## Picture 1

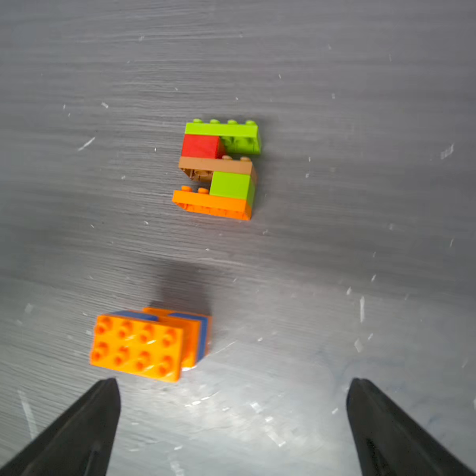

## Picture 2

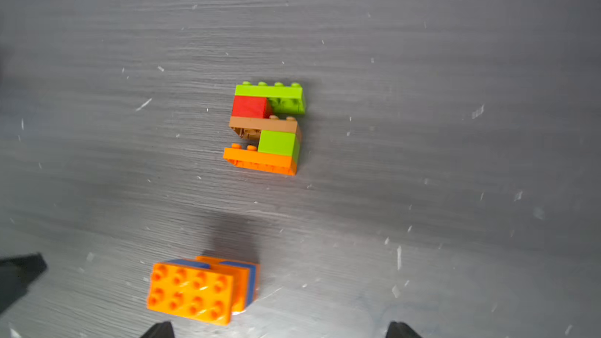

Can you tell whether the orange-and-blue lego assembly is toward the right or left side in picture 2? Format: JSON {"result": "left"}
